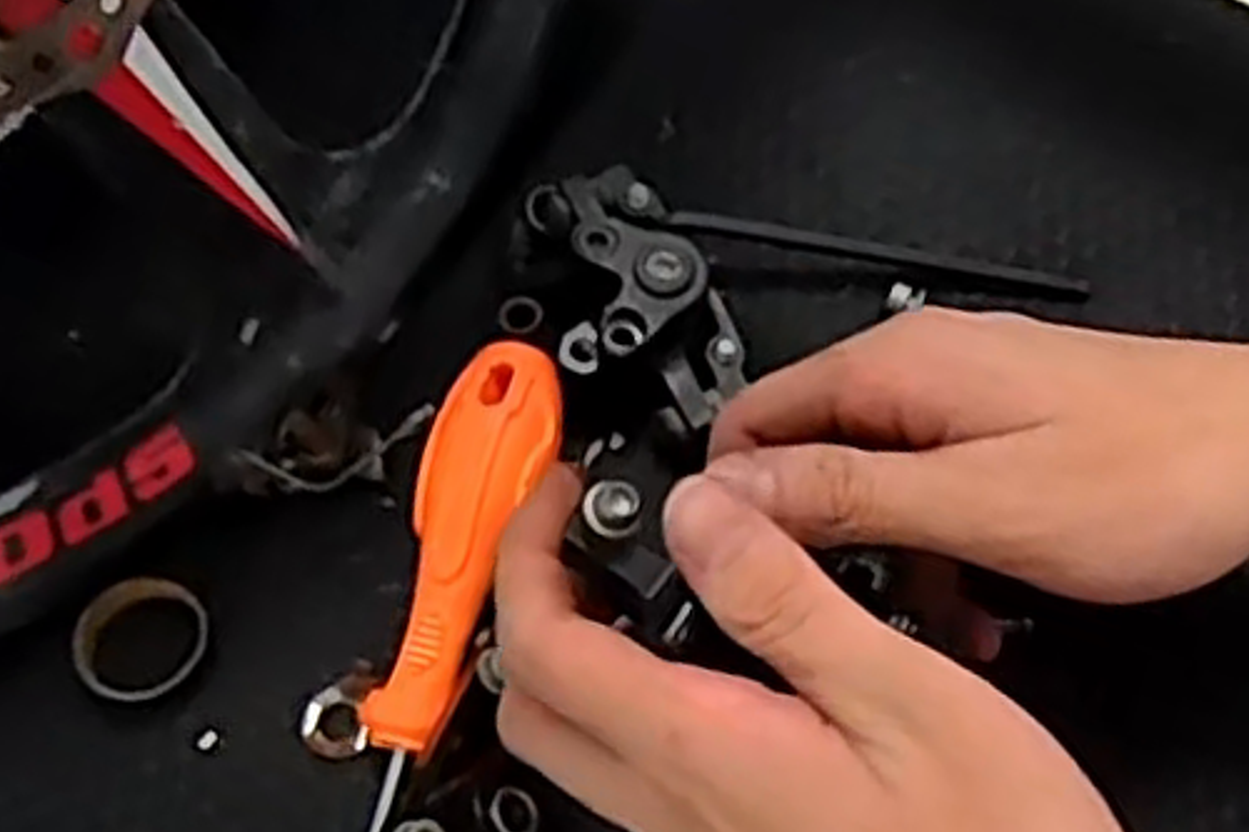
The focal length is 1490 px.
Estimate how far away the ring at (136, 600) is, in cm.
36.8
